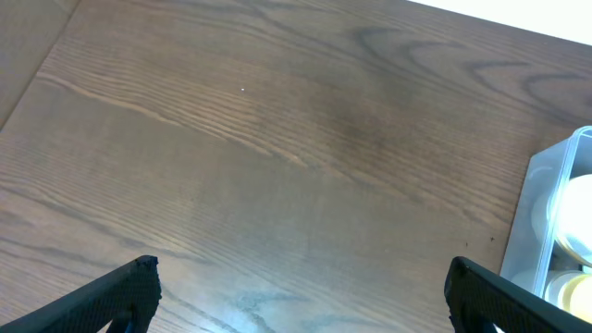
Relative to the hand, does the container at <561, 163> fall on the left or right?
right

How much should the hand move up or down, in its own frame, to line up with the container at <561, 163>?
86 millimeters down.

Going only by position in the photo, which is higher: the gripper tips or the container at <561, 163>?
The container at <561, 163>.

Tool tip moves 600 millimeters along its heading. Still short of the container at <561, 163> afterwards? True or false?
False.

